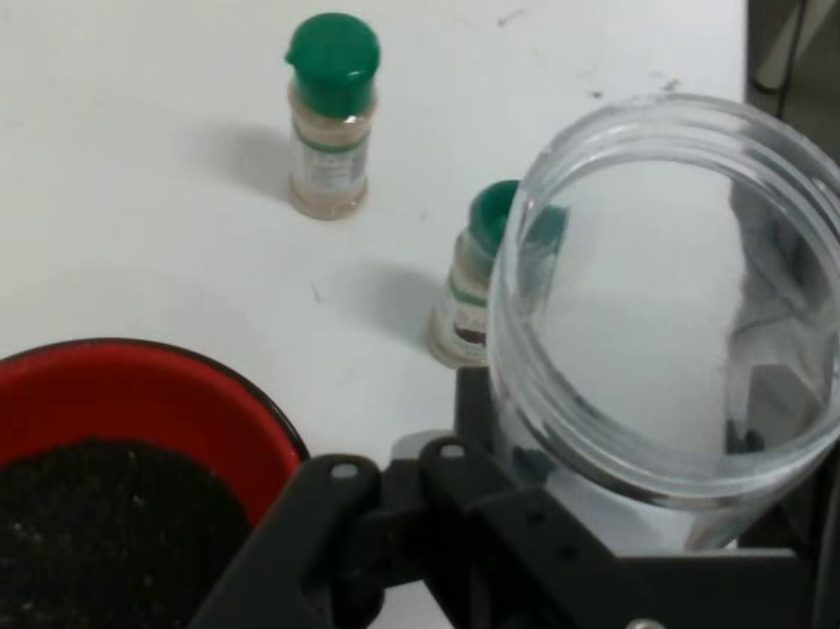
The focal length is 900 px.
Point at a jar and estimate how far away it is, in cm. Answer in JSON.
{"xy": [334, 51], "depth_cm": 35.9}
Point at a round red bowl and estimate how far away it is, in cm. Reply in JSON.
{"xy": [68, 392], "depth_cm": 33.8}
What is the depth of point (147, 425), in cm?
35.6
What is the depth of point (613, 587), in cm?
10.1
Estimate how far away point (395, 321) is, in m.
0.425
